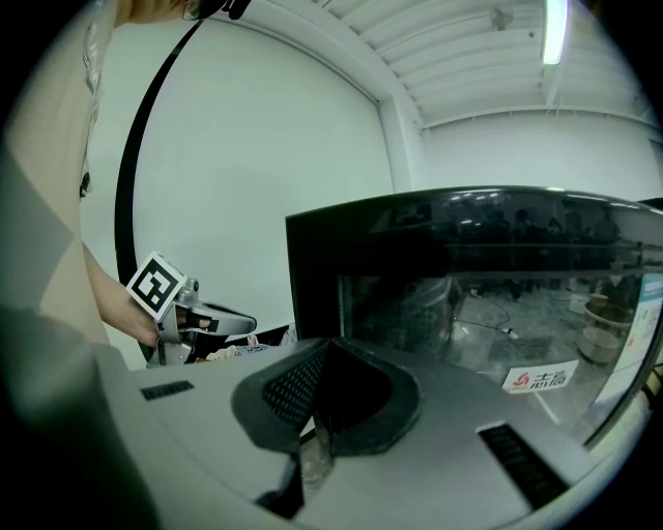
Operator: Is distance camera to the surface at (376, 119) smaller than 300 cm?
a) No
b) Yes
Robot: b
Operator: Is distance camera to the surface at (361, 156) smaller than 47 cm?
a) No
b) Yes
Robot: a
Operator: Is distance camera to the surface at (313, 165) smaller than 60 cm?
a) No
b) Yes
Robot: a
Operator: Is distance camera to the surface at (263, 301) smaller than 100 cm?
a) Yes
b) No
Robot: a
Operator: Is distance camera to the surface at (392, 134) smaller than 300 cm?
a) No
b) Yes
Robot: b
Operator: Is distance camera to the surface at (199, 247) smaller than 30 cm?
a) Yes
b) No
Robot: b
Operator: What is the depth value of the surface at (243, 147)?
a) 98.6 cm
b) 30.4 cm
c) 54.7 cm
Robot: c
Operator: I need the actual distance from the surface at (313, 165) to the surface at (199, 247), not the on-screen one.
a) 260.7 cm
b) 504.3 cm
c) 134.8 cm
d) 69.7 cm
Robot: d
